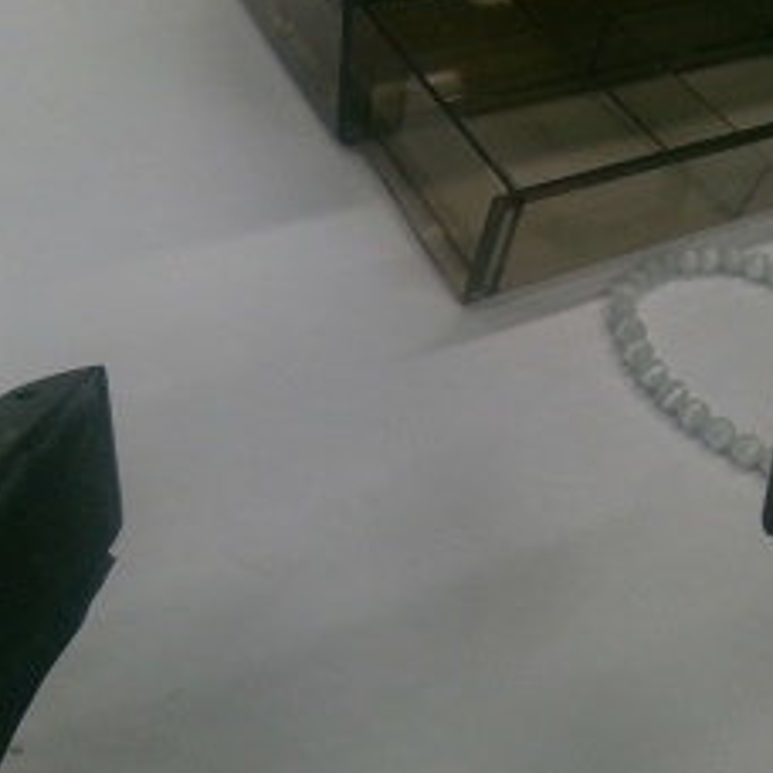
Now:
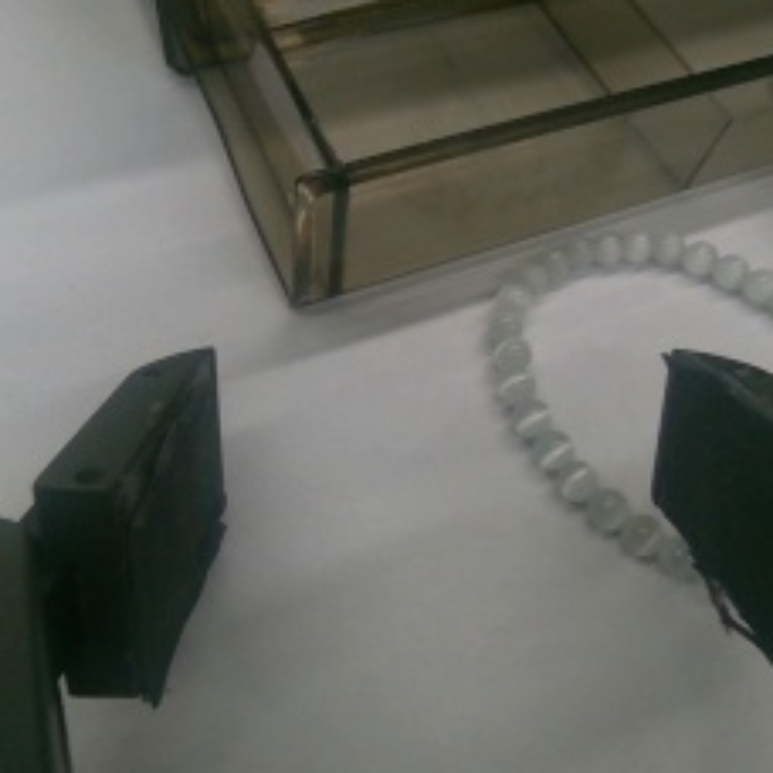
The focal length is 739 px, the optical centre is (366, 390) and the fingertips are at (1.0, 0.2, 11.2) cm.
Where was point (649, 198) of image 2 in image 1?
[710, 225]
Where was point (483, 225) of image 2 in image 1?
[592, 245]
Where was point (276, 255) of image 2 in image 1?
[443, 267]
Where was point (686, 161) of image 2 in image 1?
[735, 199]
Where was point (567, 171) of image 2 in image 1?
[651, 205]
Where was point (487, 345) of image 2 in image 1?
[609, 327]
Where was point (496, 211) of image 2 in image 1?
[601, 235]
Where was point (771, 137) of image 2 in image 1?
out of view
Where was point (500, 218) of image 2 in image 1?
[604, 240]
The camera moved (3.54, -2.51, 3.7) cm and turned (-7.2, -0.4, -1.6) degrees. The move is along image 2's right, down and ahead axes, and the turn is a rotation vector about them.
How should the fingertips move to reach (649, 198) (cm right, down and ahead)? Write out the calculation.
Same point in image 1: (710, 225)
Lens distortion: small
Without the rotation = (710, 225) rotated by (7.2, 0.4, 1.6) degrees = (735, 134)
Parallax in x = 735 - 649 = 86 px
Pixels from centre = 735 - 366 = 369 px
Depth = (focal length * move right - pixels from centre * move ahead) / parallax = (739 * 3.54 - 369 * 3.7) / 86 = (2616.06 - 1365.3) / 86 = 1250.76 / 86 = 14.5 cm
Right of the camera = (x - centre x) * depth / focal length = (649 - 366) * 14.5 / 739 = 5.6 cm
Down from the camera = (y - centre y) * depth / focal length = (198 - 390) * 14.5 / 739 = -3.8 cm
From the fingertips = (right, down, depth) - fingertips = (5.6, -3.8, 14.5) - (1.0, 0.2, 11.2) = (4.6, -4.0, 3.3) cm
If I closed now, would that point be between the fingertips? no
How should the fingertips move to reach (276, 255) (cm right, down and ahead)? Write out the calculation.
Same point in image 1: (443, 267)
Lens distortion: small
Without the rotation = (443, 267) rotated by (7.2, 0.4, 1.6) degrees = (455, 171)
Parallax in x = 455 - 276 = 179 px
Pixels from centre = 455 - 366 = 89 px
Depth = (focal length * move right - pixels from centre * move ahead) / parallax = (739 * 3.54 - 89 * 3.7) / 179 = (2616.06 - 329.3) / 179 = 2286.76 / 179 = 12.8 cm
Right of the camera = (x - centre x) * depth / focal length = (276 - 366) * 12.8 / 739 = -1.6 cm
Down from the camera = (y - centre y) * depth / focal length = (255 - 390) * 12.8 / 739 = -2.3 cm
From the fingertips = (right, down, depth) - fingertips = (-1.6, -2.3, 12.8) - (1.0, 0.2, 11.2) = (-2.6, -2.5, 1.6) cm
If I closed now, would that point be between the fingertips? no
